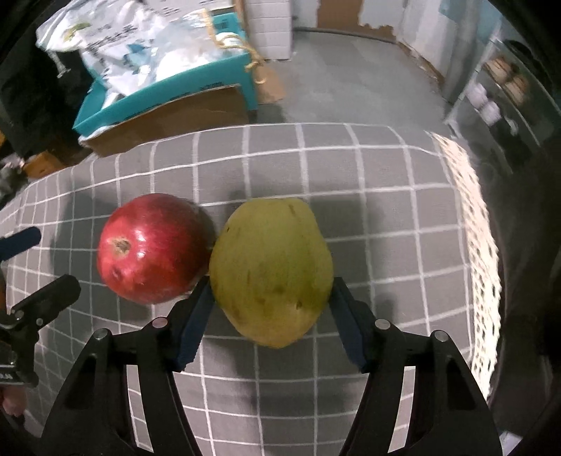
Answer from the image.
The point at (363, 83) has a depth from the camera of 0.712 metres.
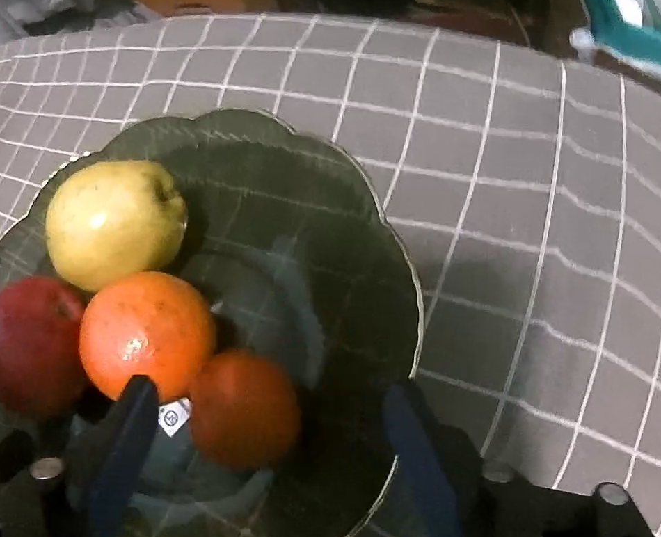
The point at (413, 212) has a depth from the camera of 0.203 metres.
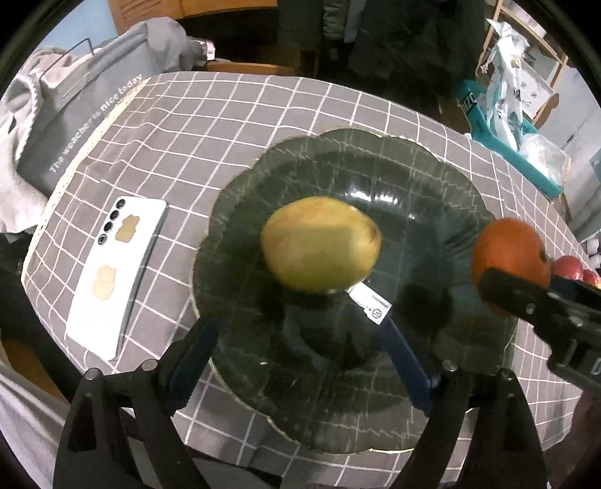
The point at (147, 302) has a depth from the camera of 0.161 metres.
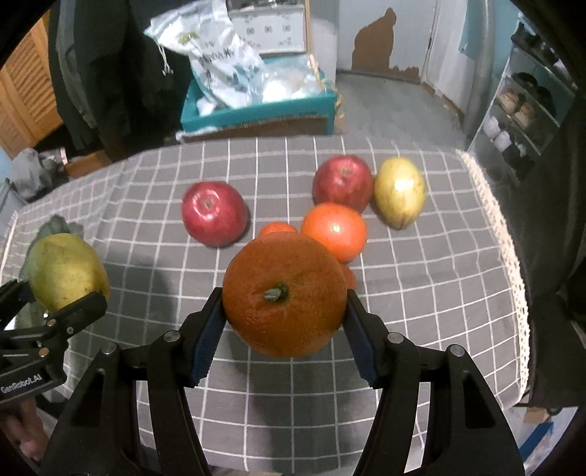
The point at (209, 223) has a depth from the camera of 0.212 metres.
